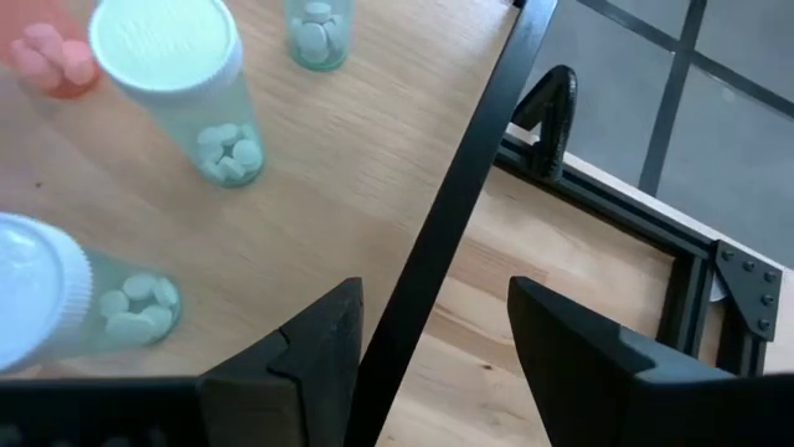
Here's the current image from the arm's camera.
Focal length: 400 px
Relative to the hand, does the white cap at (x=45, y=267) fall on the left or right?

left

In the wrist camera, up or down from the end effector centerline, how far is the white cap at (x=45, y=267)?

up by 0.2cm

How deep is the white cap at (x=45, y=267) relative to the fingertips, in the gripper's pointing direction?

approx. 1.0cm

